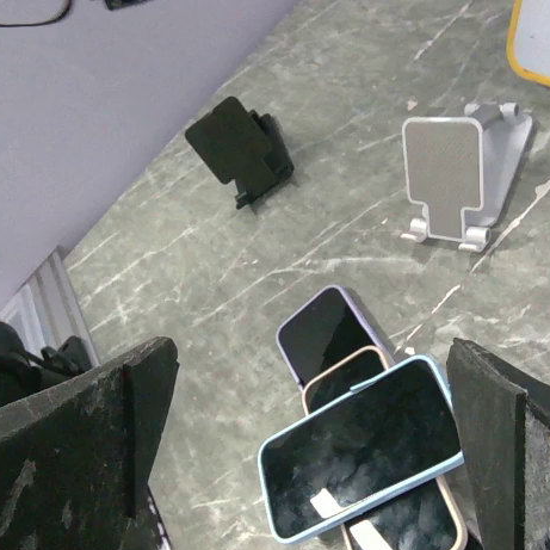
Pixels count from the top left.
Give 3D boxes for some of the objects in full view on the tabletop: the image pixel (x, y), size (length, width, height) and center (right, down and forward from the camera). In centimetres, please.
1. silver phone stand: [461, 171], [13.0, 6.5, 8.0], [14.7, -9.3, 39.0] cm

